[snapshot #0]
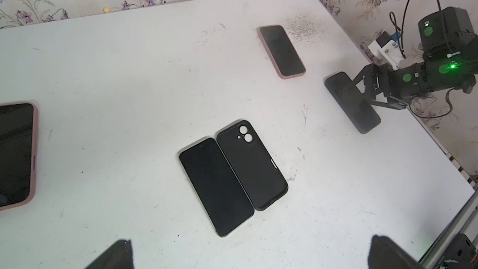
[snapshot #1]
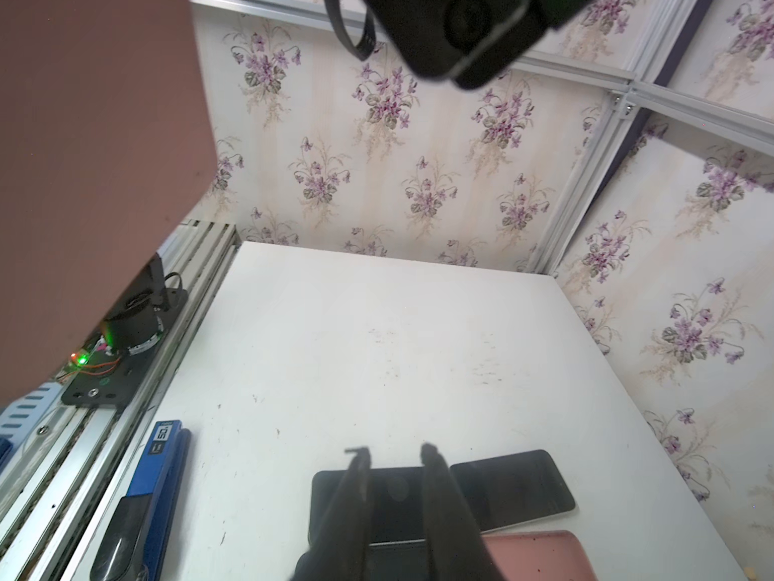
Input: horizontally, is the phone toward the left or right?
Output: right
